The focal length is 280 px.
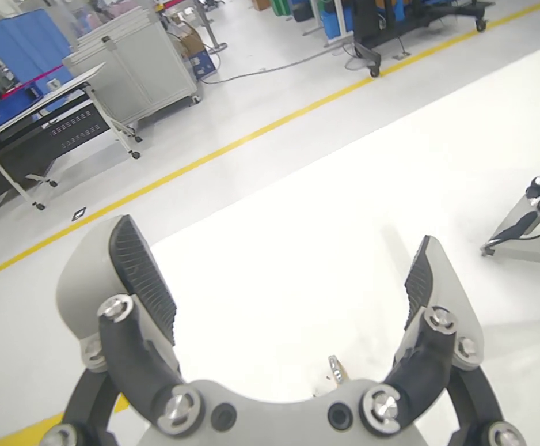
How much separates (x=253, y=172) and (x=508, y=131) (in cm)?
151.1

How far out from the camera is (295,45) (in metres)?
3.106

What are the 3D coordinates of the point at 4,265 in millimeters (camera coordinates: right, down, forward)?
(-2092, 333, 2188)

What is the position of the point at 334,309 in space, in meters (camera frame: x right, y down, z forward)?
(0.081, 0.108, 0.340)

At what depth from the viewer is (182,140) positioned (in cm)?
245.5

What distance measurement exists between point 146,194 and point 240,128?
888mm

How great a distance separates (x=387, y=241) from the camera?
370 mm

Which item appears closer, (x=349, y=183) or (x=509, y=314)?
(x=509, y=314)

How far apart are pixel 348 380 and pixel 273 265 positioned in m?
0.182

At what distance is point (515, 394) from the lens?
0.226m

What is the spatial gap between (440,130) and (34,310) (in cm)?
225.1

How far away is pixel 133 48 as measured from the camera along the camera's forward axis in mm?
2613

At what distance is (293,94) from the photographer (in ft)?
7.602

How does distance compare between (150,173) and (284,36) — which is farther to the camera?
(284,36)

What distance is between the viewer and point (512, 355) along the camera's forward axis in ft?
0.801

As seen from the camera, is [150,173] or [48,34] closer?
[150,173]

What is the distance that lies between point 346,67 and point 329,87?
30.7 centimetres

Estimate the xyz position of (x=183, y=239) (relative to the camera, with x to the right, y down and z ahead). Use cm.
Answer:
(-15.7, 3.0, 51.4)

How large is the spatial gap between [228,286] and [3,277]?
101.53 inches

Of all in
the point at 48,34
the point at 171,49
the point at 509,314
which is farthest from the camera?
the point at 48,34

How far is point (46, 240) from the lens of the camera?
7.186 ft

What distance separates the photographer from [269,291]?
38.8cm

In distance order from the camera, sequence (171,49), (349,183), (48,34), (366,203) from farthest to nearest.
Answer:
(48,34), (171,49), (349,183), (366,203)
